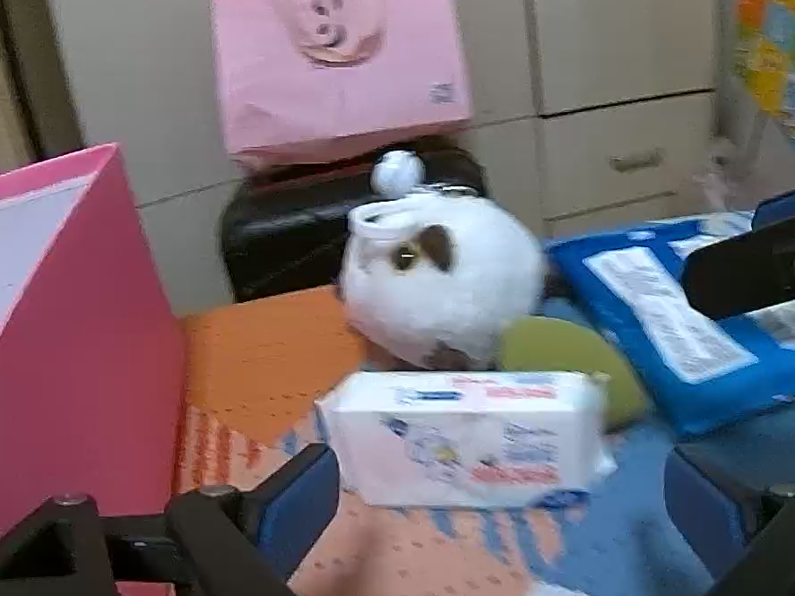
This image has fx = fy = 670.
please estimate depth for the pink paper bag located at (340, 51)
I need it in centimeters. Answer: 79.1cm
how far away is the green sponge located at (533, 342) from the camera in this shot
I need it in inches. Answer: 9.1in
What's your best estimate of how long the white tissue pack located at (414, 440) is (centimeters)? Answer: 8.9cm
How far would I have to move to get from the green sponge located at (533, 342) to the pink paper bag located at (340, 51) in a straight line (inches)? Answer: 26.9in
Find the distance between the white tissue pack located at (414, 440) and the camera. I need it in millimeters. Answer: 204mm
